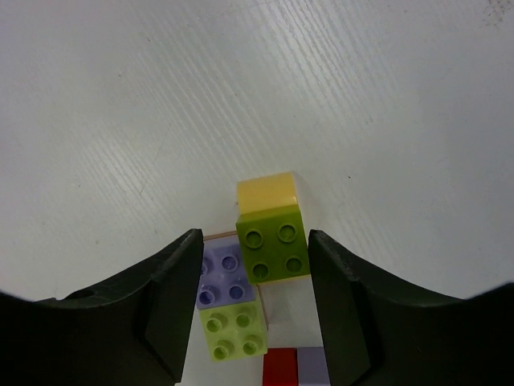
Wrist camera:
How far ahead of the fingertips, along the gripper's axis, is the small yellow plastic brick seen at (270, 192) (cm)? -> roughly 2.6 cm
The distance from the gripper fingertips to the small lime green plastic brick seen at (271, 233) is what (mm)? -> roughly 8 mm
